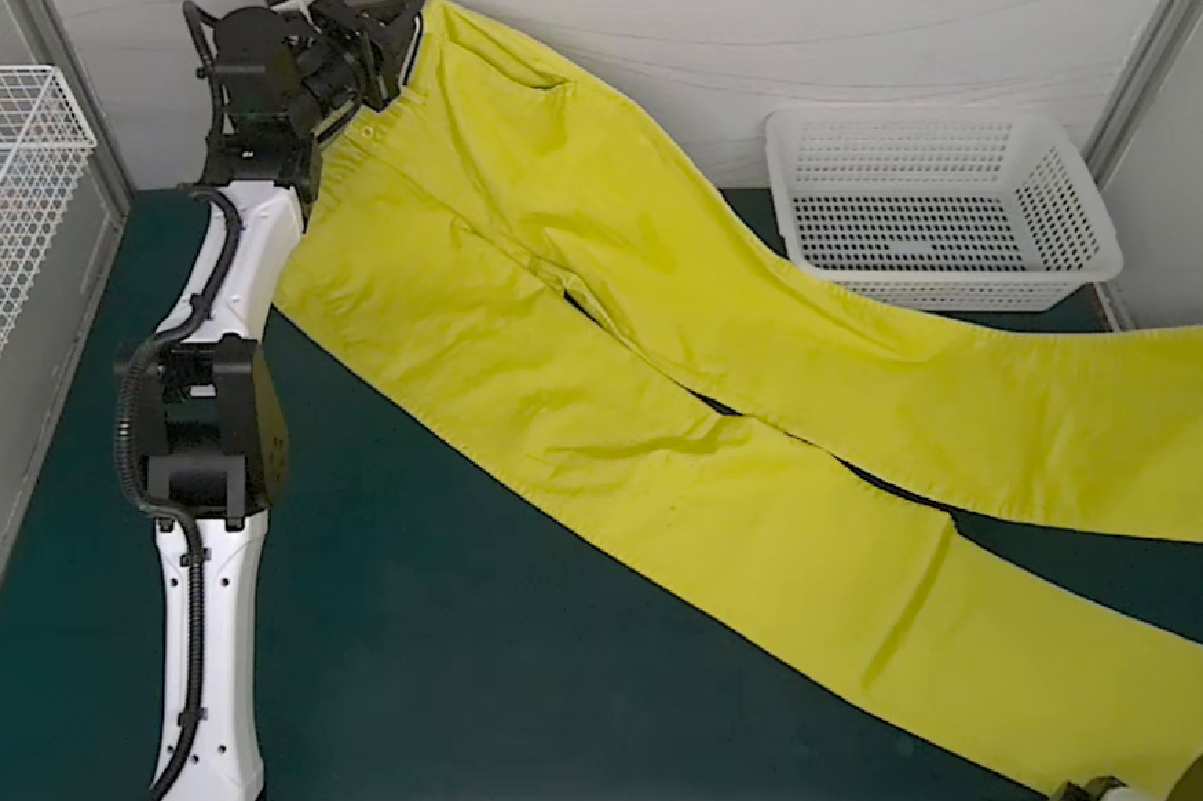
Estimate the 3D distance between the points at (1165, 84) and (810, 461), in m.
0.59
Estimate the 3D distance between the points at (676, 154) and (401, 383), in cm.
37.3
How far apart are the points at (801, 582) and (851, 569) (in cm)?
4.8
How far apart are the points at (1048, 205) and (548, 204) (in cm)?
58.3
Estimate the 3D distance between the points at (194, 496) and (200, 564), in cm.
4.5
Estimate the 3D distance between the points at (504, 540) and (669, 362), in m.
0.26
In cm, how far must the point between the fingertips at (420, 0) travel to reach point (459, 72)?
7.5
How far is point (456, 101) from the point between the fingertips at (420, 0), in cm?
9.9
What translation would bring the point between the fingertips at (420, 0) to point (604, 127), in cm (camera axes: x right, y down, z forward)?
17.7, 11.1, 5.5
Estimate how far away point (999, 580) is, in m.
0.93
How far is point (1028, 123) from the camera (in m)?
1.19
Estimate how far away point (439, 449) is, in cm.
102.0
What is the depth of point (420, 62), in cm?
96.9
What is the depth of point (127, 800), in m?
0.64
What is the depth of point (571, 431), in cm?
102.9
